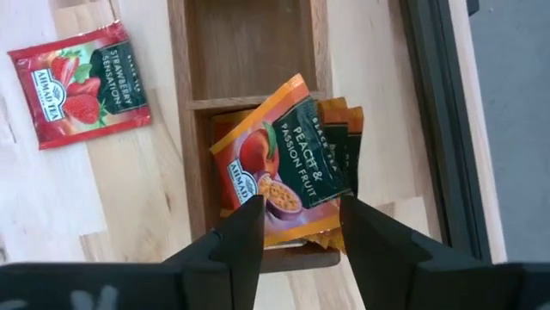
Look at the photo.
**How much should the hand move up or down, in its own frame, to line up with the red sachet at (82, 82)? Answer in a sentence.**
Looking through the wrist camera, the vertical separation between the gripper's forward line and the red sachet at (82, 82) is 3.9 cm up.

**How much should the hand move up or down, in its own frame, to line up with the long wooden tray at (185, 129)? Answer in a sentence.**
Looking through the wrist camera, the vertical separation between the gripper's forward line and the long wooden tray is 2.0 cm up.

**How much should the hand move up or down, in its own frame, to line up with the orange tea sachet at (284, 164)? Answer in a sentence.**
Looking through the wrist camera, the vertical separation between the gripper's forward line and the orange tea sachet at (284, 164) is 0.9 cm up.

